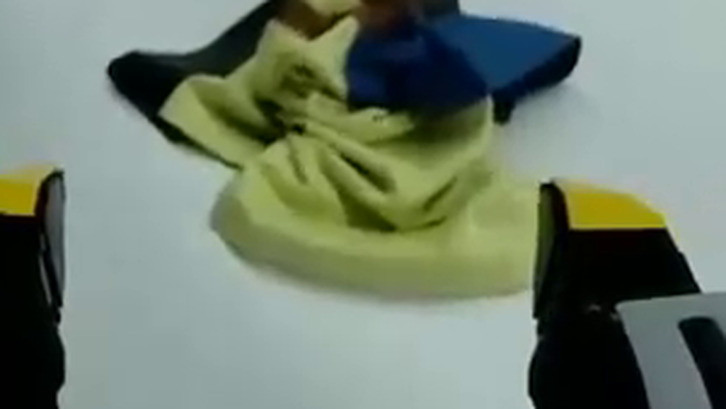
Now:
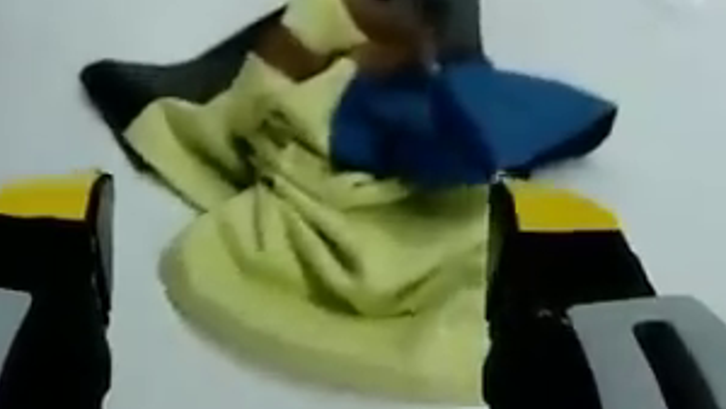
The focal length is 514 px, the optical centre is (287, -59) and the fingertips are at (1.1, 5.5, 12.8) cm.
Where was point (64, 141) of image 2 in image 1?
[96, 130]
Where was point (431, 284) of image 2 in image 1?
[452, 193]
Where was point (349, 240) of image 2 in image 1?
[378, 164]
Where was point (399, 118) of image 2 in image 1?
[400, 58]
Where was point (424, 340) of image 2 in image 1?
[457, 236]
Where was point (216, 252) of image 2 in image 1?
[266, 193]
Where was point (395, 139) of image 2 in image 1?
[400, 75]
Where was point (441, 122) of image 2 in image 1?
[435, 58]
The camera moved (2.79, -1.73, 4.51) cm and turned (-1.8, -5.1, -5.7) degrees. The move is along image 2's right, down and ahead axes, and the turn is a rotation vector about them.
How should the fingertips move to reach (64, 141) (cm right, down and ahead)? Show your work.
In image 1: (96, 130)
Lens distortion: too large to triangulate
Depth by eye ~ 26.1 cm
Right of the camera ~ -12.9 cm
Down from the camera ~ 11.5 cm
Offset = (right, down, depth) - fingertips = (-12.9, 11.5, 26.1) - (1.1, 5.5, 12.8) = (-14.0, 6.0, 13.3) cm
If I closed now, would that point be between the fingertips? no
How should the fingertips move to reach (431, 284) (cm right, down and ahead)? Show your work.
In image 1: (452, 193)
Lens distortion: too large to triangulate
Depth by eye ~ 17.3 cm
Right of the camera ~ 6.0 cm
Down from the camera ~ 14.2 cm
Offset = (right, down, depth) - fingertips = (6.0, 14.2, 17.3) - (1.1, 5.5, 12.8) = (4.9, 8.7, 4.5) cm
If I closed now, would that point be between the fingertips? no
